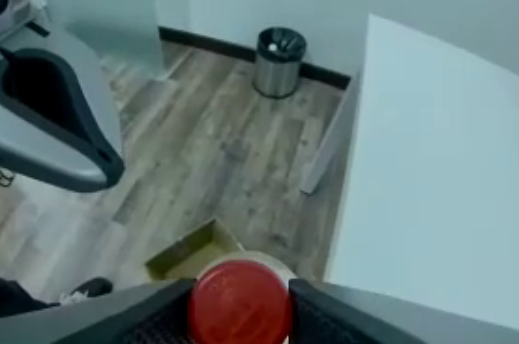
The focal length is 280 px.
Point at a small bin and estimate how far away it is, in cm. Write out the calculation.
Position in the image: (281, 47)
Edges: (269, 95), (286, 28)
Size in the image = √((286 − 269)² + (95 − 28)²) = 69 px
Actual size ≈ 36.2 cm
Distance from the camera = focal length × actual size / size in the image = 280 × 36.2 / 69 = 146.9 cm
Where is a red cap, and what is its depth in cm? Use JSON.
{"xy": [240, 309], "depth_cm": 8.3}
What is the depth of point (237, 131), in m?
1.347
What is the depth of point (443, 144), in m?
0.404
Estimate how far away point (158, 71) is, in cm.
153.5
